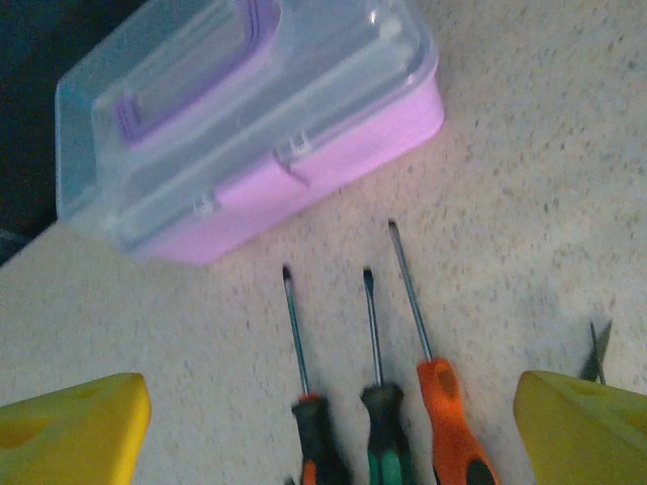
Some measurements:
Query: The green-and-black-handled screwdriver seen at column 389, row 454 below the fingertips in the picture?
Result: yes
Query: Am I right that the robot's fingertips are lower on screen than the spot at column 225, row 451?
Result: no
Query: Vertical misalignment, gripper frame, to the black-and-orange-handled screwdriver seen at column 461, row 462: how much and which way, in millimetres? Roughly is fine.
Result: down: 120
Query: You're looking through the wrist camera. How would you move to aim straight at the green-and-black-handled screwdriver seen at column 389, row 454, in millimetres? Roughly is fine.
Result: right: 35, down: 133
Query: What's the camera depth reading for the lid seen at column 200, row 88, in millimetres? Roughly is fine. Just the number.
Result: 227
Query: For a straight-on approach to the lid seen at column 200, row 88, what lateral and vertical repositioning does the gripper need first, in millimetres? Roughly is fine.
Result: left: 74, up: 54
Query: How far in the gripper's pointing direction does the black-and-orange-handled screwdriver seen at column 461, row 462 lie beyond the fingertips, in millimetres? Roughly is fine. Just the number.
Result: 66
